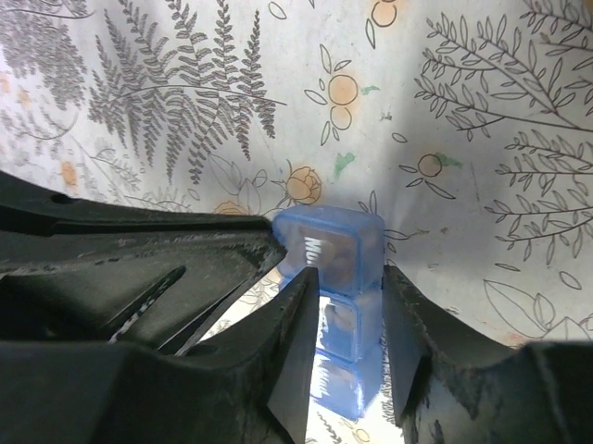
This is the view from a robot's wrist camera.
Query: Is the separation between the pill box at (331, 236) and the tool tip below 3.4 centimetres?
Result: yep
